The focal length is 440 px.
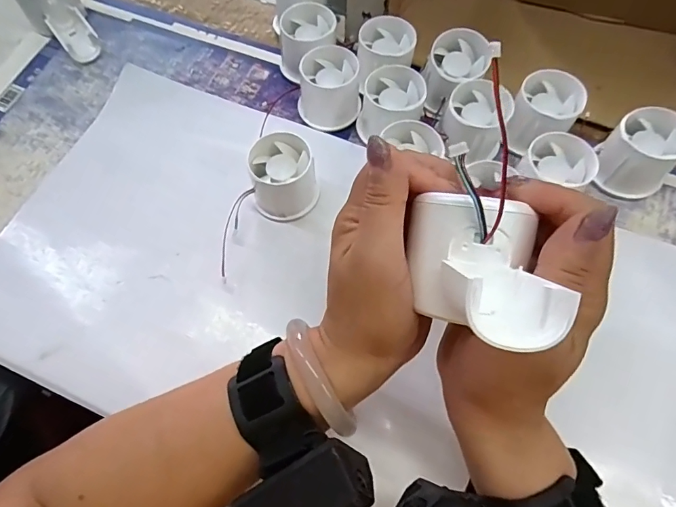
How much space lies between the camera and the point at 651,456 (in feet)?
1.01

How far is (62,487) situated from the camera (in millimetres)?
229

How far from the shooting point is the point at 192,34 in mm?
462

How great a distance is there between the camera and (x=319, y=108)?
400 millimetres

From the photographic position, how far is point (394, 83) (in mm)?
386

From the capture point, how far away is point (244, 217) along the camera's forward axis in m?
0.35

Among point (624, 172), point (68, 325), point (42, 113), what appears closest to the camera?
point (68, 325)

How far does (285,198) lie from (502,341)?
0.791 feet

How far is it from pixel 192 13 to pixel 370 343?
1.444ft

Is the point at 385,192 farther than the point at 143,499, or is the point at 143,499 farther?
the point at 143,499

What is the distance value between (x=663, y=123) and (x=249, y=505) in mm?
405

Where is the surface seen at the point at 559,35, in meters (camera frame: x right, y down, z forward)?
(0.241, -0.239, 0.501)

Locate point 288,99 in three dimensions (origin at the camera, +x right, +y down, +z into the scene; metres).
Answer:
(-0.049, -0.150, 0.424)

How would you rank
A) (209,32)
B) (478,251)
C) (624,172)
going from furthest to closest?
(209,32) → (624,172) → (478,251)

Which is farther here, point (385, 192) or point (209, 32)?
point (209, 32)

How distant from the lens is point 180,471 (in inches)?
9.12

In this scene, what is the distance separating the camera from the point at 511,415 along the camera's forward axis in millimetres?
210

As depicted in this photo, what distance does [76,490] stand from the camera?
0.753ft

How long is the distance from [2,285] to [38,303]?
3.6cm

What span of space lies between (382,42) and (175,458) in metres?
0.38

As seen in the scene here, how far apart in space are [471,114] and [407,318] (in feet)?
0.77

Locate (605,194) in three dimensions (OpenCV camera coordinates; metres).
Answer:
(0.223, -0.050, 0.385)

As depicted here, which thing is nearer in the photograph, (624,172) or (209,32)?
(624,172)
